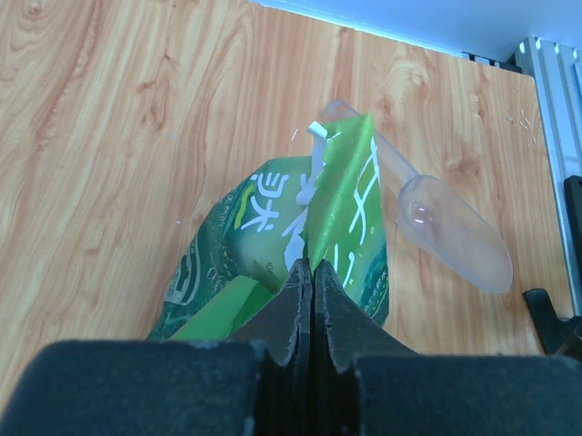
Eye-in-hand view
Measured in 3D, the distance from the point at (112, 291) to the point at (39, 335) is 54 mm.
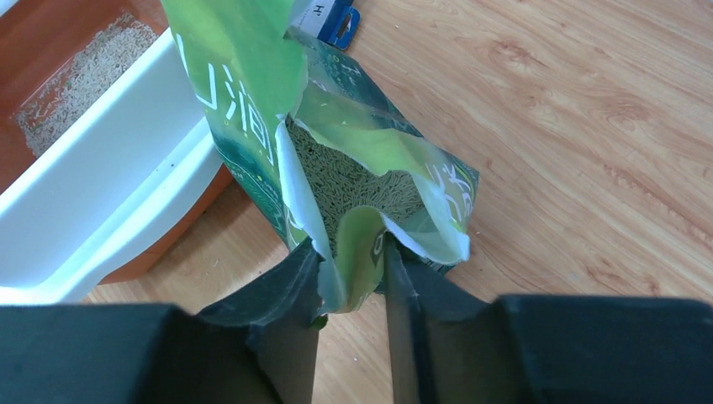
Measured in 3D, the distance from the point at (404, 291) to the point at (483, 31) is 372 mm.
